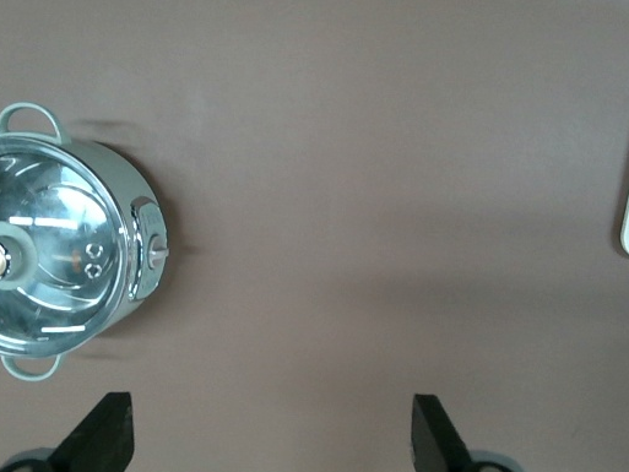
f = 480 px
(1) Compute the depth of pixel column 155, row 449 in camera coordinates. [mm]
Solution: Roughly 676 millimeters.
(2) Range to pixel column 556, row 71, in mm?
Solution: Roughly 605 millimeters.
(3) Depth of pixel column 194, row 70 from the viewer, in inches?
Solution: It's roughly 23.7 inches from the lens.
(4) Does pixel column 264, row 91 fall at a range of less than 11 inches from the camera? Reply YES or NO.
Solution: NO
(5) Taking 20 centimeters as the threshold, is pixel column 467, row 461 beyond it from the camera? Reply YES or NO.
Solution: NO
